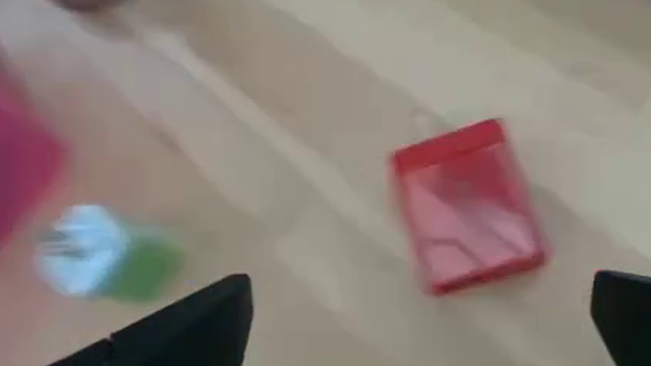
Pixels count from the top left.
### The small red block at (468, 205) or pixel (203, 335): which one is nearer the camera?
pixel (203, 335)

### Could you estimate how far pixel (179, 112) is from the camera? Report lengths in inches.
approx. 11.0 inches

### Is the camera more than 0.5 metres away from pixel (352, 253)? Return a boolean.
false

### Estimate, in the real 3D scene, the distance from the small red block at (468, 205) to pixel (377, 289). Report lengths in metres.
approx. 0.056 metres

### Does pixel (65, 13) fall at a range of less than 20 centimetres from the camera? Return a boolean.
false

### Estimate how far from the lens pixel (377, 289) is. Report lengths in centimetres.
approx. 20.7 centimetres

